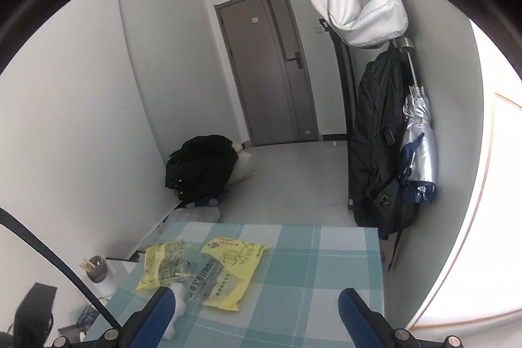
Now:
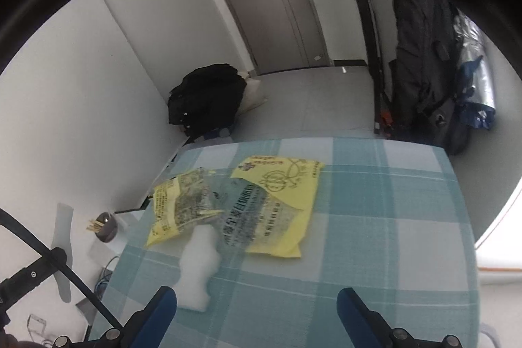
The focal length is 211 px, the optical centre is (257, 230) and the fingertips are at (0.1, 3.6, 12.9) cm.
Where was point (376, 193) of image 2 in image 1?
[302, 270]
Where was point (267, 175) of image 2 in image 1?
[226, 253]
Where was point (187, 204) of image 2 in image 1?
[168, 266]
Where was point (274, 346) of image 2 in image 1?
out of view
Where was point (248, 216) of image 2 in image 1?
[208, 280]
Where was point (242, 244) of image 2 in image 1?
[201, 299]
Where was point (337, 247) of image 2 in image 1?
[264, 306]
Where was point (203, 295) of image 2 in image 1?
[171, 329]
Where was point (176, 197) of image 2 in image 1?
[161, 259]
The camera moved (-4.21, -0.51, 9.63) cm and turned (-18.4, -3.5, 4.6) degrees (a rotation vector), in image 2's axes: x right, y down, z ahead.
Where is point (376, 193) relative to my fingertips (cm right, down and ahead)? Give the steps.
In image 1: (302, 270)
Lens distortion: too large to triangulate
Depth: about 19.4 cm
Right of the camera: about 12.5 cm
Down from the camera: about -3.9 cm
Offset = (right, down, depth) - fingertips = (12.5, -3.9, 19.4) - (0.1, 3.6, 12.9) = (12.4, -7.5, 6.5) cm
Would closing now pinch that exact spot? no
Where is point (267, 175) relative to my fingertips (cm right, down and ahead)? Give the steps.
In image 1: (226, 253)
Lens distortion: small
Without the rotation = (226, 253) rotated by (18.4, 3.5, -4.6) degrees = (238, 187)
Parallax in x = 238 - 267 = -29 px
Pixels from centre = 238 - 257 = -19 px
Depth = (focal length * move right - pixels from centre * move ahead) / parallax = (211 * (-4.21) - (-19) * 9.63) / (-29) = (-888.31 - (-182.97)) / (-29) = -705.34 / (-29) = 24.3 cm
Right of the camera: about 1.2 cm
Down from the camera: about -6.5 cm
Offset = (right, down, depth) - fingertips = (1.2, -6.5, 24.3) - (0.1, 3.6, 12.9) = (1.1, -10.1, 11.4) cm
Would closing now pinch that exact spot? no
